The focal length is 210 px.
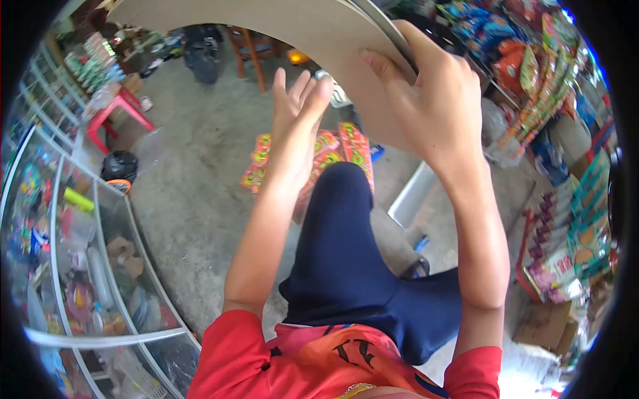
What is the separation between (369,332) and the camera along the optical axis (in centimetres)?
36.0

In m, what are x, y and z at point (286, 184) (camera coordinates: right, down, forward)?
(-0.028, -0.018, 0.226)

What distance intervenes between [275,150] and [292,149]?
0.021 metres

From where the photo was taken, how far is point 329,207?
1.378 feet

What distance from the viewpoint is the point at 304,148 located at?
0.205 meters

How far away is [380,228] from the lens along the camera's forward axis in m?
0.842

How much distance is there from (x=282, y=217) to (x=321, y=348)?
0.272 meters

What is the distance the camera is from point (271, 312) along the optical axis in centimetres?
75.3

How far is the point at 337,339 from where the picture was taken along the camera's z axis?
0.335 metres

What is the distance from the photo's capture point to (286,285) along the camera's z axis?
0.449m

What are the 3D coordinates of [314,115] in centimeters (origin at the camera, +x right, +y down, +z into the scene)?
(0.2, -7.7, 17.6)

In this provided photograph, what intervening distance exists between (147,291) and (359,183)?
3.123 feet

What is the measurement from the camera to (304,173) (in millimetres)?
245

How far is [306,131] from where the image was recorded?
0.624 ft

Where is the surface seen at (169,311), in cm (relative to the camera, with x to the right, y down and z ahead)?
(-62.1, 48.4, 62.8)
